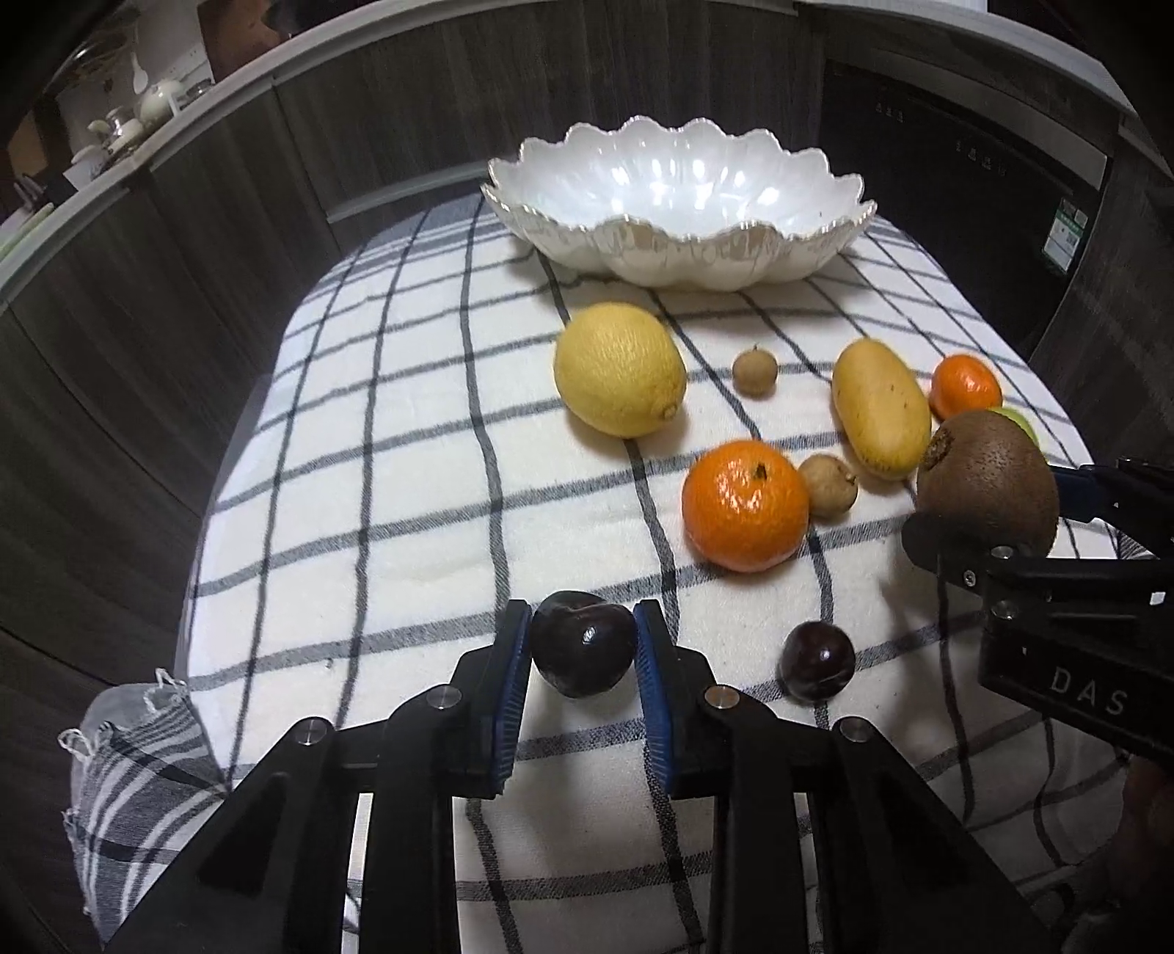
Toward which side of the frame must the checked cloth at [413, 478] be moved to get to the brown kiwi at [955, 475]? Say left or right.
right
Robot gripper fingers open to 40mm: is the lemon at [617, 362] narrow enough to fit between them? (yes/no)
No.
Moving the brown kiwi at [955, 475] toward the white scalloped bowl at [698, 207]: is that a move to the left or to the right in this view?
left
As seen in the frame, should the small dark fruit at [580, 637] be carried up or down to reach the lemon at [617, 362]?
up
In relation to the brown kiwi at [955, 475], is the small dark fruit at [580, 637] right or left in the image?
left
Someone wants to drag the brown kiwi at [955, 475] to the lemon at [617, 362]. Do they drag it right or left in the picture?
left
In this photo, would you say the small dark fruit at [580, 637] is down or up from the white scalloped bowl at [698, 207]?
down
